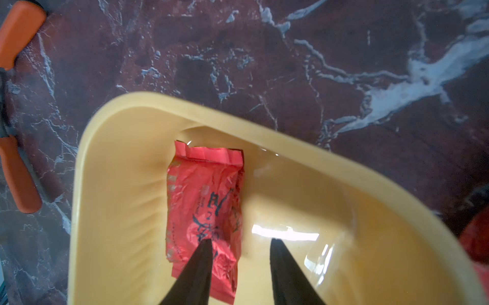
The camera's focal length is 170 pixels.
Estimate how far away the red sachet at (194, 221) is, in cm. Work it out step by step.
Actual span ≈ 5.0 cm
Edges: (167, 221), (241, 223)
Span in pixels = √((241 - 167)² + (223 - 221)²) = 74 px
Depth = focal length · actual span / span in pixels = 170 · 5.0 / 74 = 11.5 cm
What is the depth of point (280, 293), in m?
0.074
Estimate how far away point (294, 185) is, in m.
0.115
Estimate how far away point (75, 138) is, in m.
0.194
